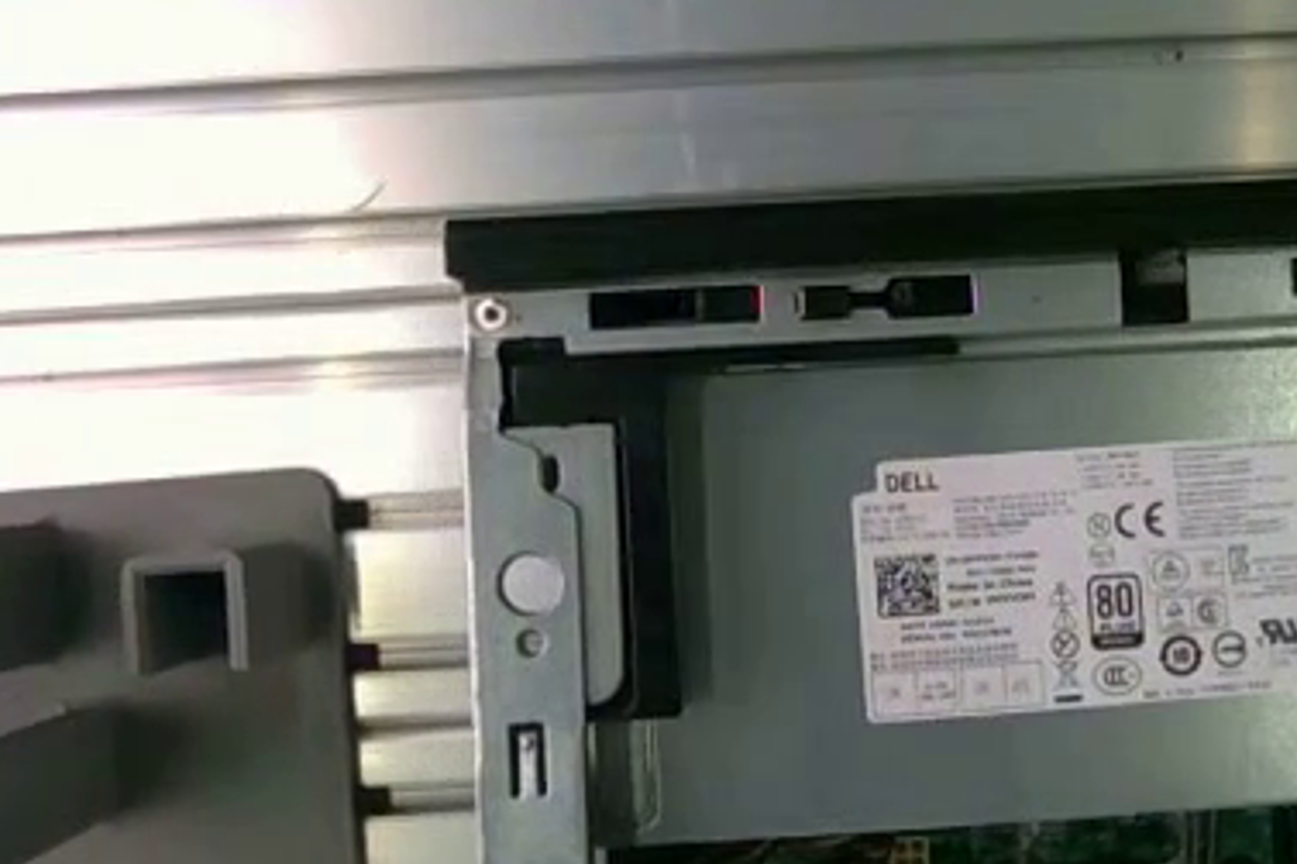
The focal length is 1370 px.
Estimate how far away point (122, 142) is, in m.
0.379
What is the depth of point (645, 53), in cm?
38.4
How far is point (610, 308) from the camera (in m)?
0.213
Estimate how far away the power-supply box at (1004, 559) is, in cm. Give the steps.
Physical size: about 7.8 cm
Opposite edges: (989, 341), (1022, 818)
Size in pixels = sqrt((1022 - 989)^2 + (818 - 341)^2) = 478 px
Depth = focal length * physical size / size in pixels = 1370 * 7.8 / 478 = 22.4 cm
